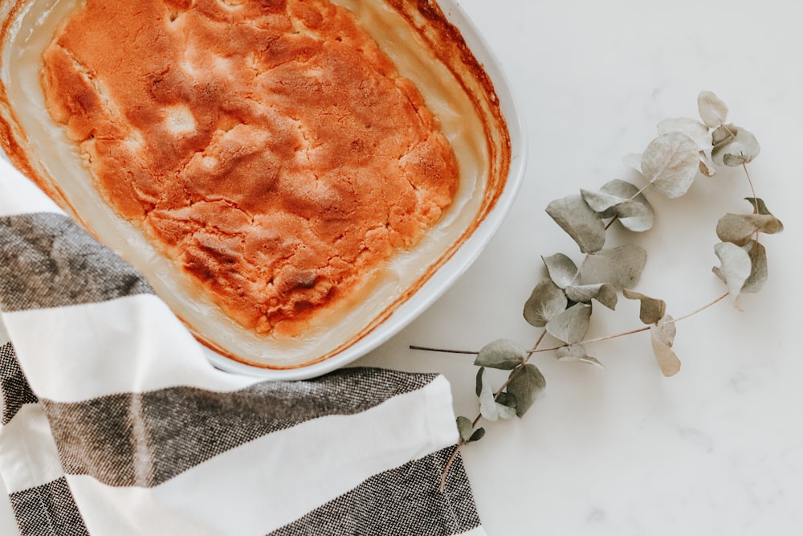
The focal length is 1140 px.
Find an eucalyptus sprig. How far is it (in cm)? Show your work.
Position in the image: (626, 262)
Opposite edges: (443, 484), (752, 133)
Size in pixels = √((752 − 443)² + (484 − 133)²) = 468 px
Physical size ≈ 25.4 cm
Distance from the camera = focal length × physical size ÷ size in pixels = 1140 × 25.4 ÷ 468 = 61.9 cm
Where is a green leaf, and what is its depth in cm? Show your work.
Position in the image: (621, 205)
Opposite edges: (581, 190), (653, 219)
Size in pixels = √((653 − 581)² + (219 − 190)²) = 78 px
Physical size ≈ 4.3 cm
Distance from the camera = focal length × physical size ÷ size in pixels = 1140 × 4.3 ÷ 78 = 62.8 cm
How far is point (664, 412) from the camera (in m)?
0.637
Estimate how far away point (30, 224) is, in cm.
54.9
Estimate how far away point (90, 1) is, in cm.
61.6
